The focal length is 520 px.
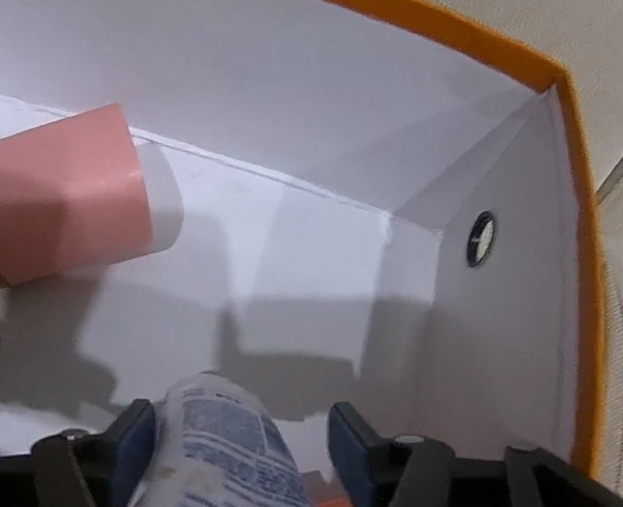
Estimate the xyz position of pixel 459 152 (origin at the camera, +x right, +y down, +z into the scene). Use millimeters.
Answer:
(68, -46, 236)

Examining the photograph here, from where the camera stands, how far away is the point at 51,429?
19.1 centimetres

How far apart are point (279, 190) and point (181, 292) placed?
2.88 inches

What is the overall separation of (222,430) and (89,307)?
0.126m

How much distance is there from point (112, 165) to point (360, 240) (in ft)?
0.407

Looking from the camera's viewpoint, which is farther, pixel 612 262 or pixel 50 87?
pixel 612 262

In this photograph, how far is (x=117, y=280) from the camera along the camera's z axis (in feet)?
0.741

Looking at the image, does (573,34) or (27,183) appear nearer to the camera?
(27,183)

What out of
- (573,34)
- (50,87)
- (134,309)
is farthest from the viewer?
(573,34)

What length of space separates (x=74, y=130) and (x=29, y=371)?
0.102 m

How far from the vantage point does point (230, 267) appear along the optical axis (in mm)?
241

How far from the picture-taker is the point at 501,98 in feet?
0.675

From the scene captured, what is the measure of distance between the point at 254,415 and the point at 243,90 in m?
0.158

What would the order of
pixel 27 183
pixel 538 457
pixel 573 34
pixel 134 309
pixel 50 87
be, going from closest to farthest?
pixel 538 457 < pixel 27 183 < pixel 134 309 < pixel 50 87 < pixel 573 34

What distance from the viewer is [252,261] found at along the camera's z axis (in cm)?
24.5

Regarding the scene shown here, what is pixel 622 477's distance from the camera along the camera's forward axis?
9.94 inches

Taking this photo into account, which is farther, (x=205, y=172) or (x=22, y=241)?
(x=205, y=172)

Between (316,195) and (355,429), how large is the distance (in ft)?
0.569

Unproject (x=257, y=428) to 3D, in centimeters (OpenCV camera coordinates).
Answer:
(-1.3, 4.2, 12.4)

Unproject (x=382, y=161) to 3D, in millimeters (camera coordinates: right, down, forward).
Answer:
(34, -44, 253)

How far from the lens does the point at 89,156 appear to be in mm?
193

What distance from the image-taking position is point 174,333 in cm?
22.1

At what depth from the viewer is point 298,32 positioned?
0.202 metres
